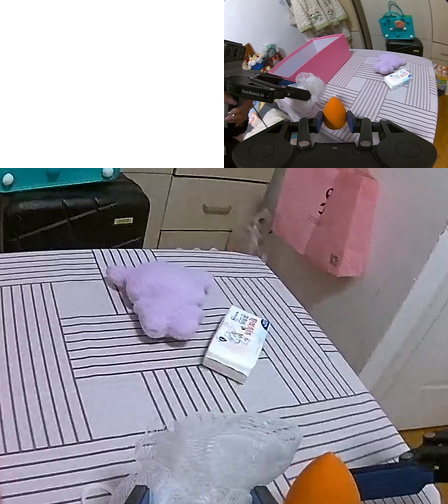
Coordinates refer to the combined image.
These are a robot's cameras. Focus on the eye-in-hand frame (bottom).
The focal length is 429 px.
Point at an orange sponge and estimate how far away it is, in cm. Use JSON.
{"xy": [321, 487], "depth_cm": 18.5}
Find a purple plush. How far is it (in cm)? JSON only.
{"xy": [164, 300], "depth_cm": 36.6}
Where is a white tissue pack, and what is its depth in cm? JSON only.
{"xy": [239, 344], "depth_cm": 37.0}
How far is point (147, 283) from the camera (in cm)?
37.8
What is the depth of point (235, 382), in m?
0.37
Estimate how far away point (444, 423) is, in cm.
142.3
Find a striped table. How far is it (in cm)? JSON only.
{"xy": [55, 364], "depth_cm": 32.9}
